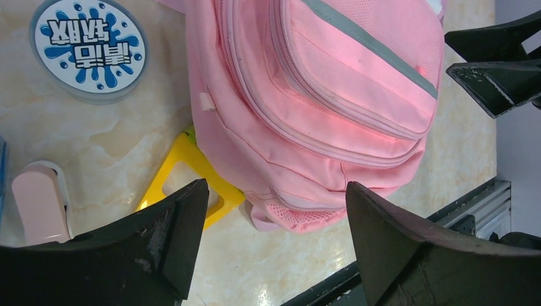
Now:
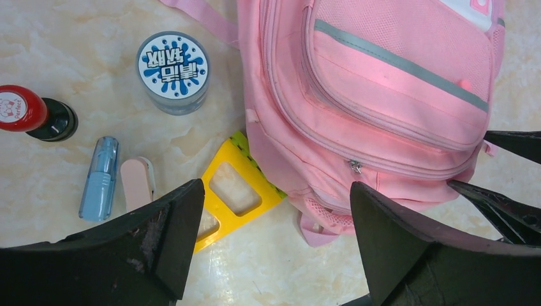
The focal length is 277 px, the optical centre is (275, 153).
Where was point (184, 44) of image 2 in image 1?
[110, 15]
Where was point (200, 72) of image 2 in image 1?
[134, 57]
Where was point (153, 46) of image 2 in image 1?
[59, 13]
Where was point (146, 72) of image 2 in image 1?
[49, 52]
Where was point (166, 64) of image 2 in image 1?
[83, 42]
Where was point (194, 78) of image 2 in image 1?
[125, 64]
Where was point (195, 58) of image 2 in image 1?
[127, 36]
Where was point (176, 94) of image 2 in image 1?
[99, 86]
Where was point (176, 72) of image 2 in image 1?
[98, 54]
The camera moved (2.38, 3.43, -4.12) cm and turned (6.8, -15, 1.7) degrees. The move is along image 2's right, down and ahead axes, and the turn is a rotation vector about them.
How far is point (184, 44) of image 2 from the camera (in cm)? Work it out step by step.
In image 1: (110, 15)
Lens distortion: small
Without the rotation = (110, 15) rotated by (-6.8, 15, -1.7) degrees = (199, 69)
Disparity in y = 69 - 44 = 25 px
Pixels from centre = 69 - 153 = -84 px
Depth = (focal length × move down - pixels from centre × move ahead) / disparity = (277 × 3.43 - (-84) × (-4.12)) / 25 = (950.11 - 346.08) / 25 = 604.03 / 25 = 24.2 cm
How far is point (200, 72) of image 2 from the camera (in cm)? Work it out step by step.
In image 1: (134, 57)
Lens distortion: small
Without the rotation = (134, 57) rotated by (-6.8, 15, -1.7) degrees = (217, 102)
Disparity in y = 102 - 72 = 30 px
Pixels from centre = 102 - 153 = -51 px
Depth = (focal length × move down - pixels from centre × move ahead) / disparity = (277 × 3.43 - (-51) × (-4.12)) / 30 = (950.11 - 210.12) / 30 = 739.99 / 30 = 24.7 cm
